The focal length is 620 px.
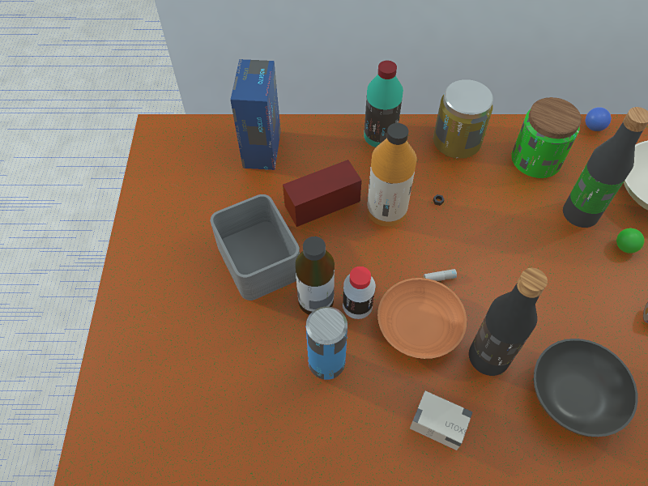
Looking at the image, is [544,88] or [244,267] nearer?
[244,267]

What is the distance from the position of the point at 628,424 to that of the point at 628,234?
12.09 inches

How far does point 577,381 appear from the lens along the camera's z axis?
0.88m

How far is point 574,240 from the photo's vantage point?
39.63 inches

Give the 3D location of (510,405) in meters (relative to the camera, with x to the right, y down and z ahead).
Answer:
(0.260, 0.226, 0.861)

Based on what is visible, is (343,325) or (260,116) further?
(260,116)

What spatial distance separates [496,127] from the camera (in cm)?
113.9

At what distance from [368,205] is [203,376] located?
0.38 m

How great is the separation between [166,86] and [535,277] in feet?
5.64

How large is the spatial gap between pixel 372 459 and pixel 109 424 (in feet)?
1.19

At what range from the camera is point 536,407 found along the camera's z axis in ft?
2.82

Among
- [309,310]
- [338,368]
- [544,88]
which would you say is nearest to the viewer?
[338,368]

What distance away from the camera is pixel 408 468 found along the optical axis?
32.15 inches

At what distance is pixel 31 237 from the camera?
1.79m

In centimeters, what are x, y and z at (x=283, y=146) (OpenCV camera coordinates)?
(-7.3, -17.5, 111.7)

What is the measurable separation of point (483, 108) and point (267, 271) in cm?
44.4

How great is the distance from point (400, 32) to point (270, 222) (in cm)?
61.6

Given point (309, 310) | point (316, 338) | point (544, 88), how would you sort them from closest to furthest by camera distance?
point (316, 338) → point (309, 310) → point (544, 88)

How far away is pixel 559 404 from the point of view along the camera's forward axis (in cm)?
85.7

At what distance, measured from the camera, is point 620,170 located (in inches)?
35.35

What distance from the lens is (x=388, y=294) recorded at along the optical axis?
92.6cm

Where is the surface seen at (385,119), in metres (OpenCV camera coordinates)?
(0.106, -0.210, 1.052)
